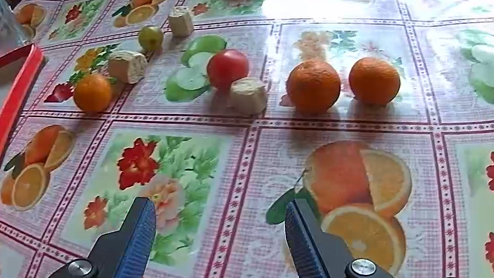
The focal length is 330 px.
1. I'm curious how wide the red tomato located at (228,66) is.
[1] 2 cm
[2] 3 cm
2
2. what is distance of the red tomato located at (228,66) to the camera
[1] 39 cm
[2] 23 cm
2
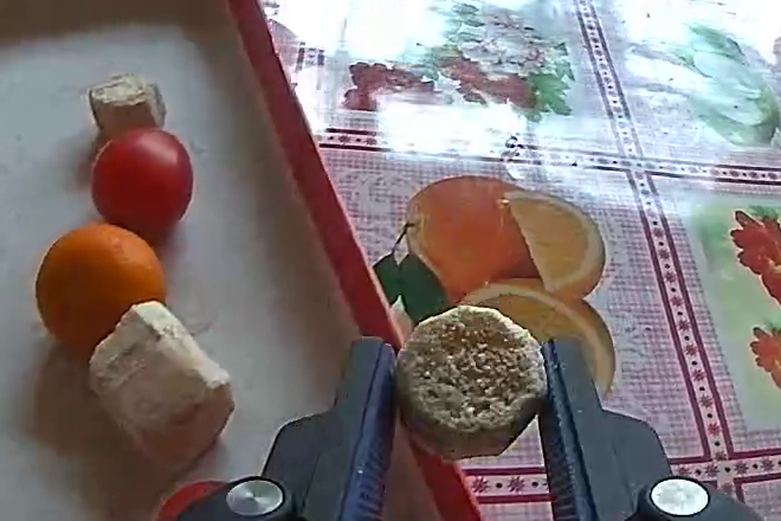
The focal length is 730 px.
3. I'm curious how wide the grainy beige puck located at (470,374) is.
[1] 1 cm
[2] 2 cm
2
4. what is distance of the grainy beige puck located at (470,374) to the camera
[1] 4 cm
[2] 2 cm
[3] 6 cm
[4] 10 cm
4
